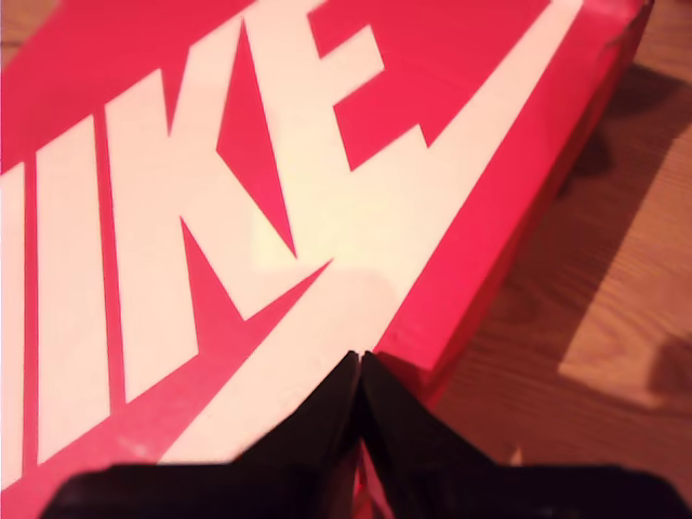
Report the depth value at point column 42, row 202.
=> 18.3 centimeters, roughly.
Which of the two, point column 505, row 433 or the lid at column 271, row 195, is further from the camera?
=> It's point column 505, row 433.
Guess how far point column 324, row 58 is from the lens.
=> About 17.6 centimeters.
What's the depth to point column 580, row 330?
=> Maybe 23.0 centimeters.
What is the distance between the lid at column 271, row 195 and point column 505, row 433, measured point to point?
=> Somewhere around 15.0 centimeters.
What is the distance between the camera and point column 273, row 384?
=> Its depth is about 14.4 centimeters.
Taking point column 488, row 39 as the closer one, how much farther is point column 602, row 174?
=> Close to 8.7 centimeters.
How much distance lies between point column 580, row 330 and point column 602, row 174, point to point?
=> ~8.2 centimeters
